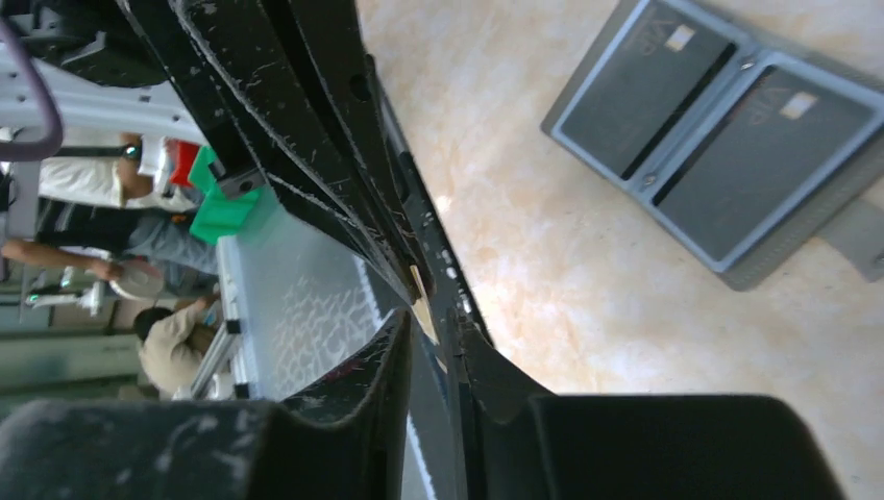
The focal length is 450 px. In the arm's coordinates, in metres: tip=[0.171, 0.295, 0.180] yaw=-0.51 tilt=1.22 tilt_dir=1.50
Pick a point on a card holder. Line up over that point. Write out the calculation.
Card holder: at (719, 135)
Where the gripper would land: (655, 318)
Gap right in the picture ≈ 0.047 m
Gap up in the picture ≈ 0.093 m
Picture right, in the arm's axes = (cos(yaw), sin(yaw)) = (cos(-0.51), sin(-0.51)) = (0.873, -0.488)
Picture up, in the arm's axes = (-sin(yaw), cos(yaw)) = (0.488, 0.873)
Move = gap right × picture right + gap up × picture up = 0.047 × (0.873, -0.488) + 0.093 × (0.488, 0.873) = (0.086, 0.058) m
Goal = tip + move = (0.171, 0.295) + (0.086, 0.058) = (0.257, 0.353) m
Length of the move = √(0.086² + 0.058²) = 0.104 m
Lined up already (within 0.02 m)? 0.104 ≥ 0.02, so no
